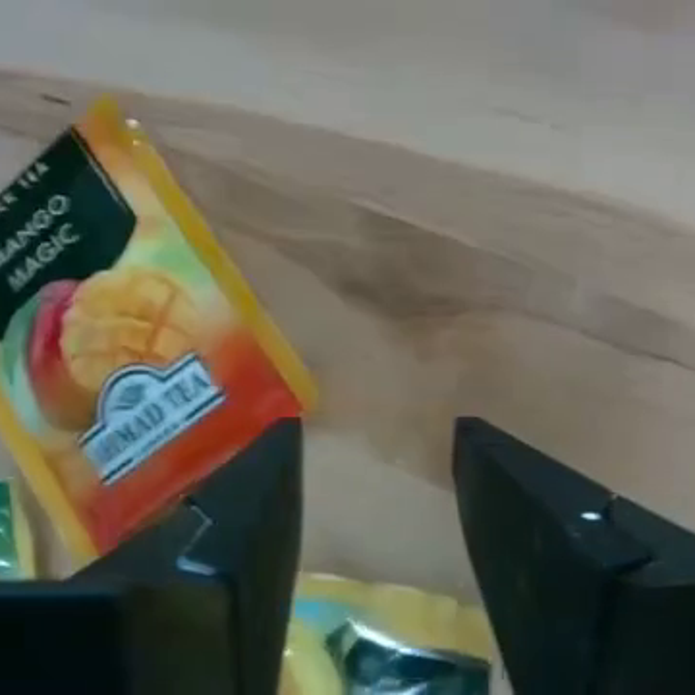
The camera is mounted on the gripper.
I need to point straight at the orange-yellow mango tea sachet at pixel [130, 367]. How much left/right, how much up/down?
2.0 inches left; 0.2 inches up.
How much more forward travel do the fingers need to be level with the orange-yellow mango tea sachet at pixel [130, 367]?
~0.9 inches.
